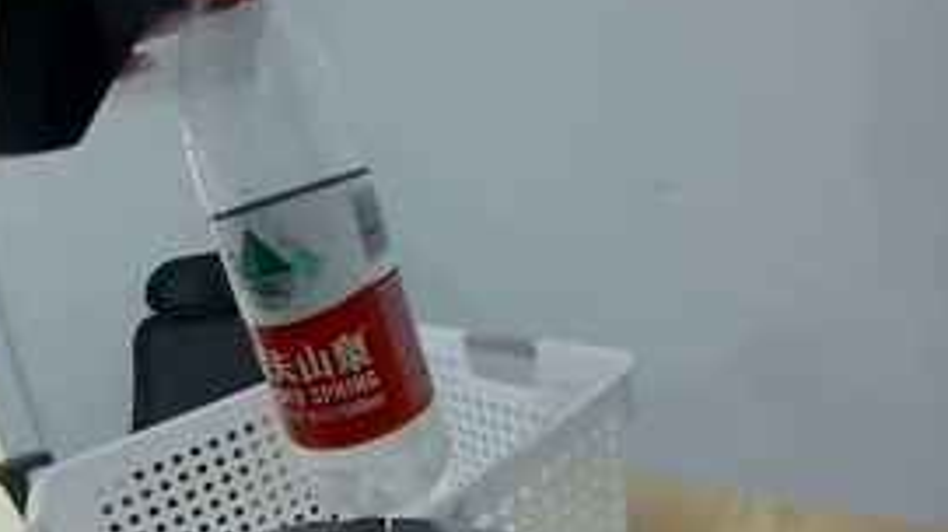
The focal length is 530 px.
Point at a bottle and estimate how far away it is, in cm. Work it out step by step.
Pixel: (281, 176)
Opposite edges: (225, 269), (378, 211)
Size in pixels = √((378 - 225)² + (269 - 211)²) = 164 px
Real size ≈ 5.4 cm
Depth = focal length × real size / size in pixels = 530 × 5.4 / 164 = 17.5 cm
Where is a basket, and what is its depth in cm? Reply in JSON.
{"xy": [180, 491], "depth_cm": 37.3}
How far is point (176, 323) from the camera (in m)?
1.293
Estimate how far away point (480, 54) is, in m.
0.986
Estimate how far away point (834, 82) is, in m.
0.552
